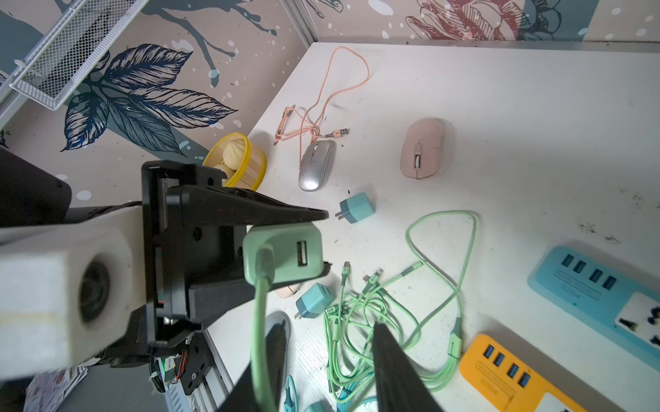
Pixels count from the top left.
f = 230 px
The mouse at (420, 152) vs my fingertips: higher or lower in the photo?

higher

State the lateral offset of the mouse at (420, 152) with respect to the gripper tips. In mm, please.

right 140 millimetres

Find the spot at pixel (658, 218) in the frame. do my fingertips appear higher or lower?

lower

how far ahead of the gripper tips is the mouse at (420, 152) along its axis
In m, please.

0.293 metres

